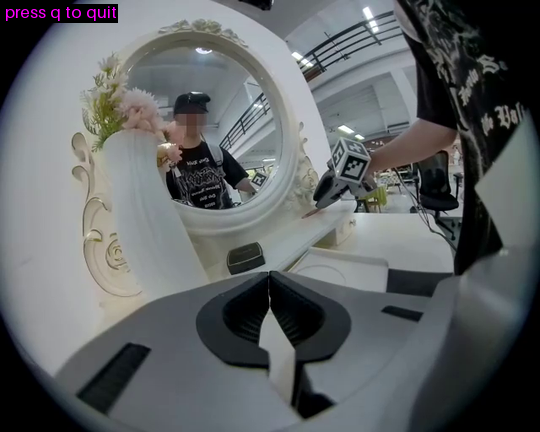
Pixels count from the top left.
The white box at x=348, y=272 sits 15.4 cm from the camera.
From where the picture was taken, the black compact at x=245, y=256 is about 21.5 cm away.
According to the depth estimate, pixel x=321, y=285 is 7.3 cm from the camera.
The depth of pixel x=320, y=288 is 6.9 cm.
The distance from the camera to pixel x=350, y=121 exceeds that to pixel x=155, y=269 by 273.6 cm.
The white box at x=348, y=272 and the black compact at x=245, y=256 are 16.7 cm apart.
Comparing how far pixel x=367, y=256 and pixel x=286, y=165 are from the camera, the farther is pixel x=286, y=165.
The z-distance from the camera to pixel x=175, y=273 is 11.9 cm.
